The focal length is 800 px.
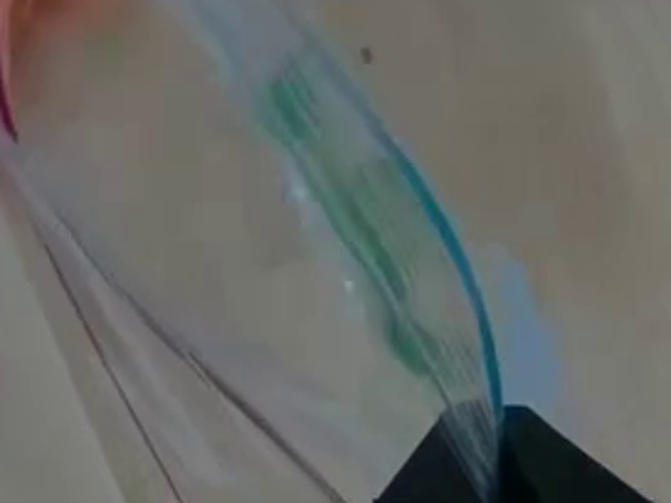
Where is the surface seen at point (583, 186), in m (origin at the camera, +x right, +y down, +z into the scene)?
(0.084, -0.022, 0.267)

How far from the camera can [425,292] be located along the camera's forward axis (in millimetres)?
284

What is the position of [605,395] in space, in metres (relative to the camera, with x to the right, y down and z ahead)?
(0.097, 0.051, 0.277)

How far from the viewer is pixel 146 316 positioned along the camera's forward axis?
30.1cm

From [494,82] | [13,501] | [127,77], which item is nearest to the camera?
[494,82]

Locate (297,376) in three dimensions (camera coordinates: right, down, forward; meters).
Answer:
(-0.013, 0.046, 0.295)

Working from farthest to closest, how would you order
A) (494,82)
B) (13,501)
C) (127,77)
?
(13,501), (127,77), (494,82)

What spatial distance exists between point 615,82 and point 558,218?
4.8cm

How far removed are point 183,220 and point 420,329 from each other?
3.66 inches

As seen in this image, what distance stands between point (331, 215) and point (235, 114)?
1.88 inches

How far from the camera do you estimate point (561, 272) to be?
0.273 metres

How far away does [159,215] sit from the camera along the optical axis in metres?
0.294

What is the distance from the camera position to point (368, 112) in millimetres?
276

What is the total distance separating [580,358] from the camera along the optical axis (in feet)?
0.907

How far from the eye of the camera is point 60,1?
28.7 cm

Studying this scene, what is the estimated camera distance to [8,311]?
0.310 m

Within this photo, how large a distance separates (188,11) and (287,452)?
161 millimetres

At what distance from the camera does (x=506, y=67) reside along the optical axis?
26.6cm

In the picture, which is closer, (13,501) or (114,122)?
(114,122)

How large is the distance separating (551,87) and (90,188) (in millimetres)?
165

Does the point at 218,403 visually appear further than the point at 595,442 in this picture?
Yes
